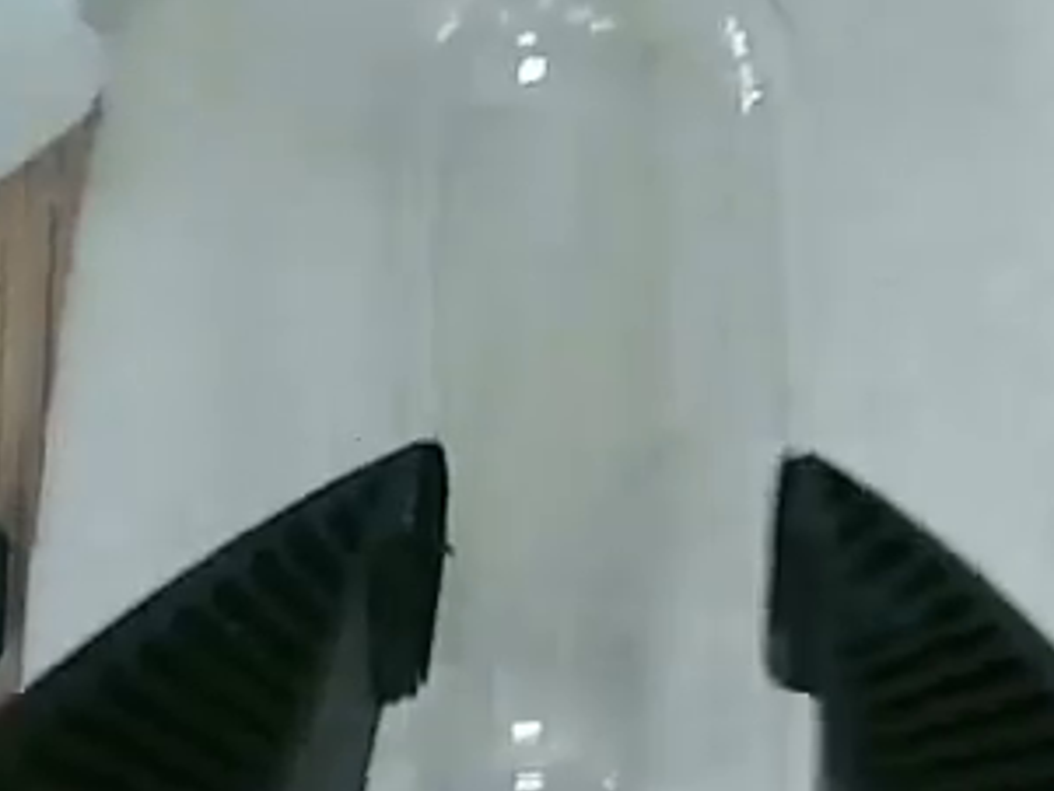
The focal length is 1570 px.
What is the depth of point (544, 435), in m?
0.156
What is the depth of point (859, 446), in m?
0.158
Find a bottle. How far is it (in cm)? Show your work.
Position in the image: (593, 204)
Edges: (418, 389), (786, 385)
Size in pixels = sqrt((786 - 418)**2 + (389 - 385)**2) = 368 px
Physical size ~ 3.6 cm
Distance = focal length * physical size / size in pixels = 1570 * 3.6 / 368 = 15.4 cm
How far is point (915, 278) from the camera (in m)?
0.156
